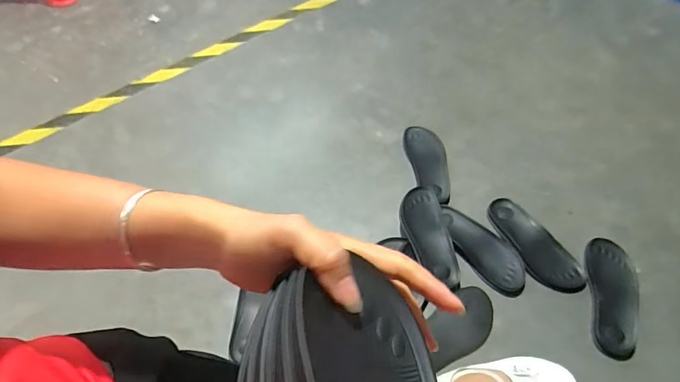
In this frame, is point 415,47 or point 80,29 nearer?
point 415,47

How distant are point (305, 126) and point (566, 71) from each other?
0.701 meters

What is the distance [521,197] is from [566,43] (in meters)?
0.540

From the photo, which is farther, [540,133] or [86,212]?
[540,133]

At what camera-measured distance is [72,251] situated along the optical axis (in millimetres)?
322

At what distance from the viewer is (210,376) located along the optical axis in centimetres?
39.2

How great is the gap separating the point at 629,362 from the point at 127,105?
1.276m

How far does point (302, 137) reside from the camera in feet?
3.706

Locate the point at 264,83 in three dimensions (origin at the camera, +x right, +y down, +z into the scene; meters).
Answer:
(-0.209, -0.296, 1.242)

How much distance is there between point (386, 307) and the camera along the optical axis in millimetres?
265

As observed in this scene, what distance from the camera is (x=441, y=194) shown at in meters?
0.986

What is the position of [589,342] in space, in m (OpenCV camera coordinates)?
(0.453, 0.275, 0.805)

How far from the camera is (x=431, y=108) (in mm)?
1133

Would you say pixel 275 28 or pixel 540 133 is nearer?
pixel 540 133

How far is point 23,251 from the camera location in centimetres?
32.7

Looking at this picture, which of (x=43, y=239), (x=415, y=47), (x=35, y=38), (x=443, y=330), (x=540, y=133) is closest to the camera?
(x=43, y=239)

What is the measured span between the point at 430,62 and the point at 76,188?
1058 mm

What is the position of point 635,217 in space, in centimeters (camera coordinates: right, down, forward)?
(63.0, 5.7, 94.4)

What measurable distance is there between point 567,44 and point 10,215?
1312 mm

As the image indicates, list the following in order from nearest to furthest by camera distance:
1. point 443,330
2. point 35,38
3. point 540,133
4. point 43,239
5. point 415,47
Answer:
point 43,239 < point 443,330 < point 540,133 < point 415,47 < point 35,38

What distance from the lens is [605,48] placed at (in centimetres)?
122.3

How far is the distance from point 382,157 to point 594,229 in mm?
480

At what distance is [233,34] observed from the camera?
4.549 ft
